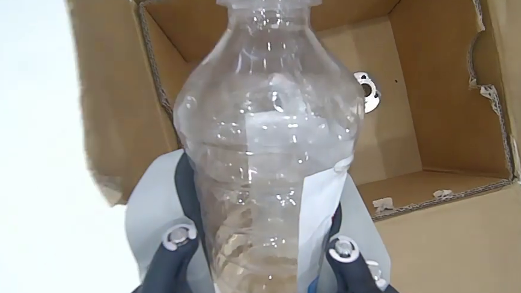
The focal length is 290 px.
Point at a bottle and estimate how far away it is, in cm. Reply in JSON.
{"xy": [268, 117], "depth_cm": 8.0}
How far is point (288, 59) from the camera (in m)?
0.082
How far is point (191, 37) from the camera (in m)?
0.317
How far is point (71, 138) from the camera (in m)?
0.402
